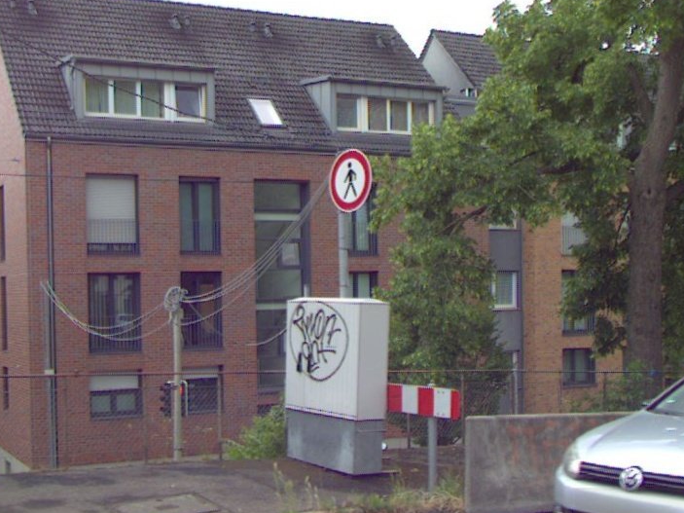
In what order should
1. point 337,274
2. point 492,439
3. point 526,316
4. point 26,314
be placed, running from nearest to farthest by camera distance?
point 492,439, point 26,314, point 337,274, point 526,316

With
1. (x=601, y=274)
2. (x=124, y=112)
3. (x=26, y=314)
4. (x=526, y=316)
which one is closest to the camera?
(x=601, y=274)

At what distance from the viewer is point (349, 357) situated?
29.8 feet

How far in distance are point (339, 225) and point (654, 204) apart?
55.3 feet

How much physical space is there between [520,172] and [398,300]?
2599 millimetres

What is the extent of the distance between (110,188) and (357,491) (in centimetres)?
2107

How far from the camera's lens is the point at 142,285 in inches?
1095

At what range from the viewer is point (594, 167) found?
1475 centimetres

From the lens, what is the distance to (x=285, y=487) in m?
7.53

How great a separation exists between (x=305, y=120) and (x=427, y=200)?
16076 mm

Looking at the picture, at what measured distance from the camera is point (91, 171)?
2742cm

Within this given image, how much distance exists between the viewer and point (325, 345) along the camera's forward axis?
9306 mm

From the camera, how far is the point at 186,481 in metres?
7.93

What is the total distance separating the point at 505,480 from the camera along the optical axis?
27.4 feet

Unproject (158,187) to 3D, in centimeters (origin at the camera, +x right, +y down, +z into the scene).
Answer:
(-551, -197, 2815)

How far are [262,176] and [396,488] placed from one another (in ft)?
74.3

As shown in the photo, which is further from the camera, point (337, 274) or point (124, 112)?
point (337, 274)

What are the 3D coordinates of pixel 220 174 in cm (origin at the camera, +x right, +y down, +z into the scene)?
(-380, -239, 2934)

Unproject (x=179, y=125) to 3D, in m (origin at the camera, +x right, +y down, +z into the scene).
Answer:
(-5.02, -3.86, 29.08)

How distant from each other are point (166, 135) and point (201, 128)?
1378mm

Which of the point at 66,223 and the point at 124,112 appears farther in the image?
the point at 124,112

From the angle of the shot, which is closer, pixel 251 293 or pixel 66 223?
pixel 66 223

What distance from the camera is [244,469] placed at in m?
8.48
